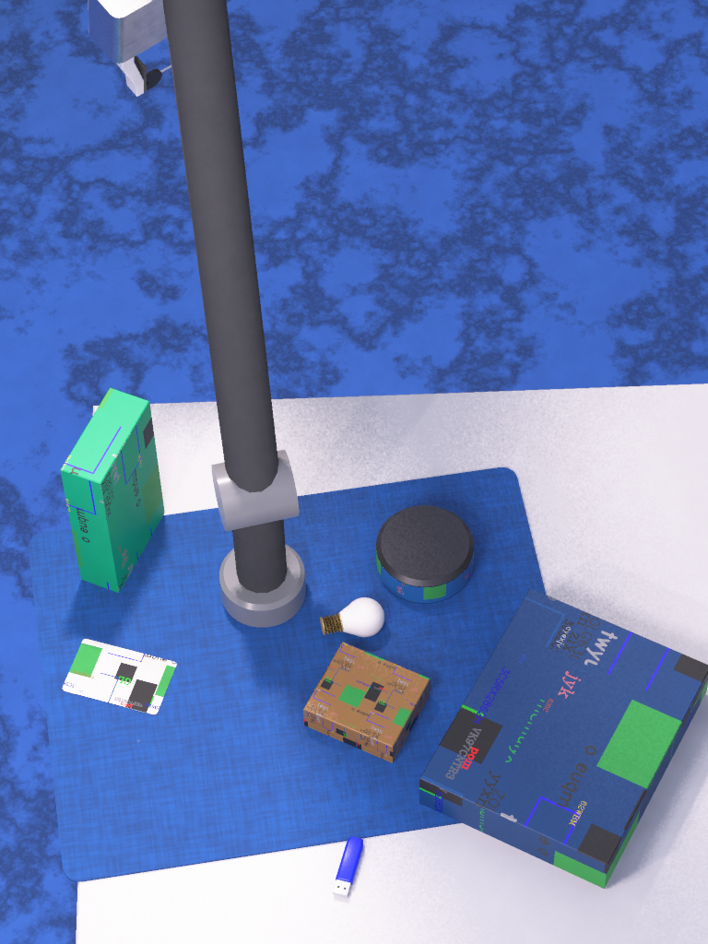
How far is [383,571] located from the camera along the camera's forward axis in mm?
2188

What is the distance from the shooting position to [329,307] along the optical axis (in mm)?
3605

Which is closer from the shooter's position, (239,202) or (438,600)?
(239,202)

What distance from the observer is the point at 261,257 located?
12.007 feet

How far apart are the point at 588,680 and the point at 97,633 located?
427 millimetres

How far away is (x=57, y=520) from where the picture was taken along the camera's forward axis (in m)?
3.401

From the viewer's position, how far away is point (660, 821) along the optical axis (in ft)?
6.815

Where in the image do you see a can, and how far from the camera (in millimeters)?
(424, 554), 2187 millimeters

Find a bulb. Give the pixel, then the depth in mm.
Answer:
(356, 619), 2157 mm

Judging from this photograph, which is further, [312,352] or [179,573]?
[312,352]

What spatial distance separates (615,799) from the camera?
6.685 feet

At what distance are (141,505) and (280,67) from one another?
5.934ft

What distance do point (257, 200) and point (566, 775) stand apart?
1820 mm

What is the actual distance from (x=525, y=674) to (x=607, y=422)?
0.309 metres

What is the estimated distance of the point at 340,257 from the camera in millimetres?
3658

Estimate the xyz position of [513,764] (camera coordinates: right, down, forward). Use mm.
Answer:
(130, 238, 2057)

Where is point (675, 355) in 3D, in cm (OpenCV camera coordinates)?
(45.0, -16.3, 354.6)

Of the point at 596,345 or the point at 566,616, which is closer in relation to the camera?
the point at 566,616

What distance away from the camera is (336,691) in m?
2.116
